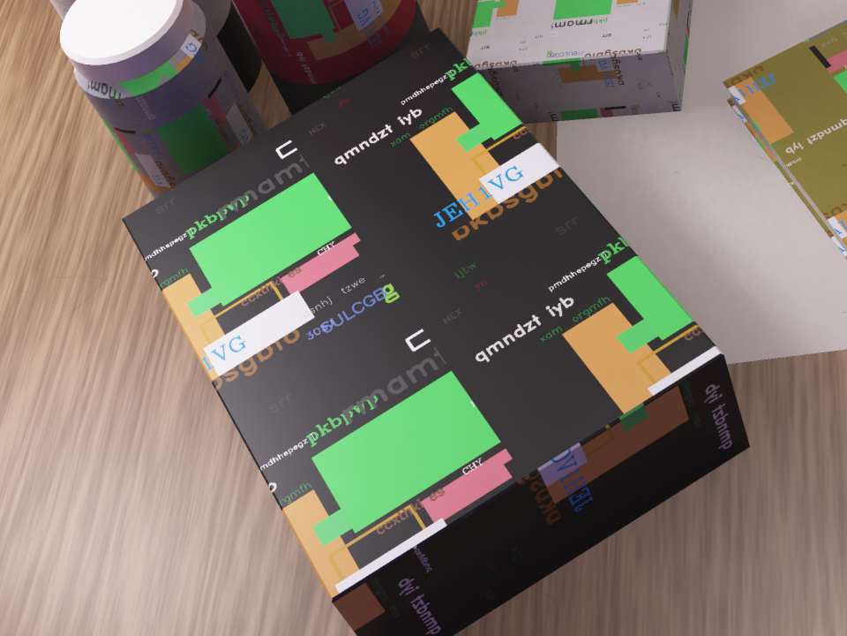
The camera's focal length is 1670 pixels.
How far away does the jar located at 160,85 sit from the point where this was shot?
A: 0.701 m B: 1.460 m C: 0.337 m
A
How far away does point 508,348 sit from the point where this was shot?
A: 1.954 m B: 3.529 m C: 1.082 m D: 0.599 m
D
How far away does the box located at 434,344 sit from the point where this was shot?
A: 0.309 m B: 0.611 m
B
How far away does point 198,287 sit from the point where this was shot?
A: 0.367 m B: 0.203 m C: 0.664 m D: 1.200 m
C
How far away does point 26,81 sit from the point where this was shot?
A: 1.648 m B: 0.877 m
B
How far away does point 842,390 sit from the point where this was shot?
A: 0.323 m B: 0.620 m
B
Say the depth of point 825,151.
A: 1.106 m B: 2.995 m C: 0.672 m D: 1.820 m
C
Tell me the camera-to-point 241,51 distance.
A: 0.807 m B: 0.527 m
A
